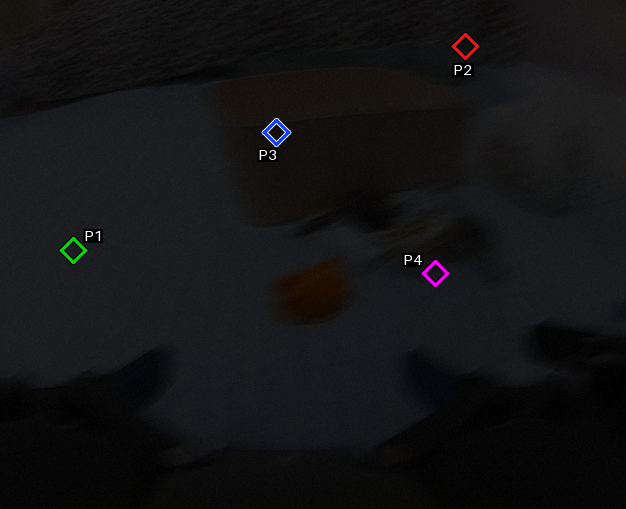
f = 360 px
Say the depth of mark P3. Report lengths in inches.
11.3 inches.

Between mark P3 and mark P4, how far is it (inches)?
7.4 inches.

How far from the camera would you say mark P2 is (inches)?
30.0 inches.

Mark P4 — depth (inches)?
12.4 inches.

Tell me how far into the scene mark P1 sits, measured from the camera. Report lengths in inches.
12.4 inches.

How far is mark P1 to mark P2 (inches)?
38.2 inches.

